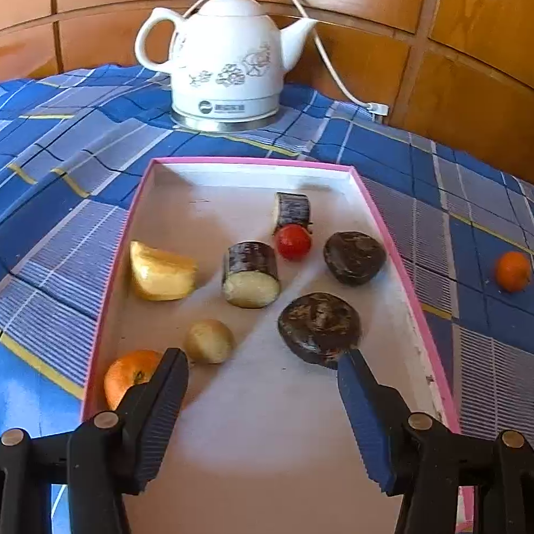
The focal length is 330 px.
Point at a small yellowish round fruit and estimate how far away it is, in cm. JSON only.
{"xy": [208, 343], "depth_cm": 17.2}
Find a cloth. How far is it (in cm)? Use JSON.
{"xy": [6, 193], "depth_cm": 27.2}
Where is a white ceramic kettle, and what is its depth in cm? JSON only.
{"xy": [229, 62], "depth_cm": 32.9}
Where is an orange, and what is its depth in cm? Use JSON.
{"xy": [135, 367], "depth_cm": 14.5}
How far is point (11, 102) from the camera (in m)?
0.479
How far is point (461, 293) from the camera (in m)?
0.254
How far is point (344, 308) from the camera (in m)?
0.192
